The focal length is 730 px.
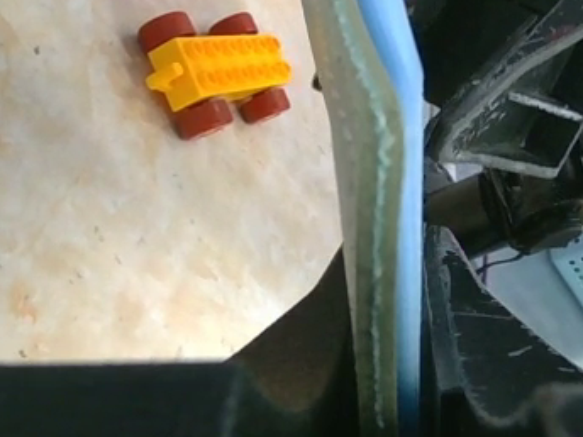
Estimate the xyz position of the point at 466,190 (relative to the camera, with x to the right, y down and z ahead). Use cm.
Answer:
(13.5, -2.1, 55.1)

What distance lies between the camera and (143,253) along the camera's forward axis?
337 mm

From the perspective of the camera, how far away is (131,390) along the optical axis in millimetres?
43

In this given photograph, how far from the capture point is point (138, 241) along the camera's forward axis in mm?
337

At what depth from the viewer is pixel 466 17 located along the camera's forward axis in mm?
254

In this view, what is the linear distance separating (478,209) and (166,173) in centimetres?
26.6

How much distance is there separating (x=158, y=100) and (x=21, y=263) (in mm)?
125

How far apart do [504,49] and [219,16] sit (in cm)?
27.0

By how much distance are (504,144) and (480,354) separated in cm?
17.4

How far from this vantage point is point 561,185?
49.1 centimetres

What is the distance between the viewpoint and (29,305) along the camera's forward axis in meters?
0.282

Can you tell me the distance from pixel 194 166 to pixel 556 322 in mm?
583

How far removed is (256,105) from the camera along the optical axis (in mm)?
434

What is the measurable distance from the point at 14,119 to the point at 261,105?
161mm

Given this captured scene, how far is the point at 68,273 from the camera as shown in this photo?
300mm

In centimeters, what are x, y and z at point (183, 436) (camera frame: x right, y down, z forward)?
(-0.5, 1.2, 4.2)

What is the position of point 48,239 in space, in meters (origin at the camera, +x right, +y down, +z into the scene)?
(-0.091, 0.007, 0.298)

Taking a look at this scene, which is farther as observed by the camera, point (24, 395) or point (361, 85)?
point (361, 85)

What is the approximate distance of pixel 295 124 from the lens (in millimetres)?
489
